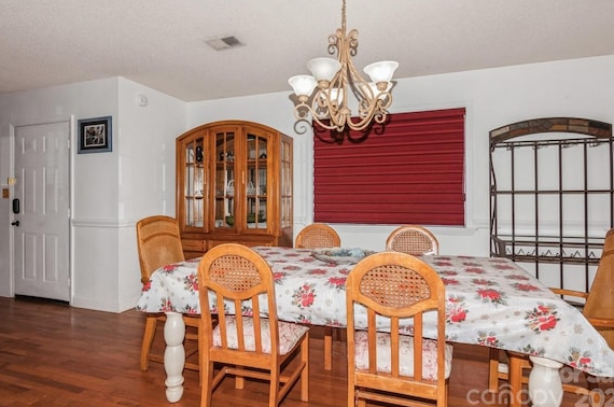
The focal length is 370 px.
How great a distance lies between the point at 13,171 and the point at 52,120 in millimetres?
816

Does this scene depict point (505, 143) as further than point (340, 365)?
Yes

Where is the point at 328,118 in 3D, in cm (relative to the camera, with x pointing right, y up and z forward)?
(23, 91, 396)

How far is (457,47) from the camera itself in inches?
114

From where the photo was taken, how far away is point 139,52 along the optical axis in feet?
9.83

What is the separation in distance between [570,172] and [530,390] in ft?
7.88

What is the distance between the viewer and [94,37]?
8.89 feet

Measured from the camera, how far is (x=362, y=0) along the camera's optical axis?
2.20 meters

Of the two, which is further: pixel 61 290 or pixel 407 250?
pixel 61 290

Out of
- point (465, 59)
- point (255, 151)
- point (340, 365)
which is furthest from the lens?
point (255, 151)

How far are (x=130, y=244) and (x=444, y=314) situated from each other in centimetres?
335

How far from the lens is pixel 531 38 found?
2701mm

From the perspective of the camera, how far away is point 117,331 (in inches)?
124

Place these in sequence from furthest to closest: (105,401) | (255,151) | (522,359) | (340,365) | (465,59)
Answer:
(255,151)
(465,59)
(340,365)
(105,401)
(522,359)

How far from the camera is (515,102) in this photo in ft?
10.8

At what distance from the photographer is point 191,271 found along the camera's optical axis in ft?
6.39

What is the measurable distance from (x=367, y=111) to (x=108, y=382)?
225cm

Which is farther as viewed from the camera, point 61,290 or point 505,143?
point 61,290

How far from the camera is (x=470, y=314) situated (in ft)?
4.86

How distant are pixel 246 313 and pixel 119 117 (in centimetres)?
277

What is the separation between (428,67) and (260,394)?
9.72ft

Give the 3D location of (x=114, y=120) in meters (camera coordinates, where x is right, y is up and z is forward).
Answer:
(-1.89, 0.82, 3.64)

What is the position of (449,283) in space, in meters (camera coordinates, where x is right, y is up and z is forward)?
(0.64, -0.36, 1.65)
